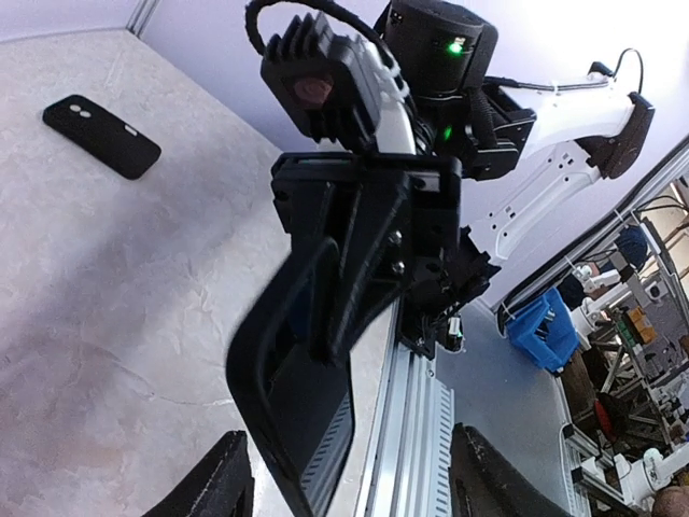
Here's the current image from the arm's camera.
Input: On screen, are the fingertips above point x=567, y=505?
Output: yes
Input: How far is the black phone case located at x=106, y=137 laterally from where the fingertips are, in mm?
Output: 276 left
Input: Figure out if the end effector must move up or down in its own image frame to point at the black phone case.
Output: up
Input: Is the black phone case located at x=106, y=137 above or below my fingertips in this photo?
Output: above
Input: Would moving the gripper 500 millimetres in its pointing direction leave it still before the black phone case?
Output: no
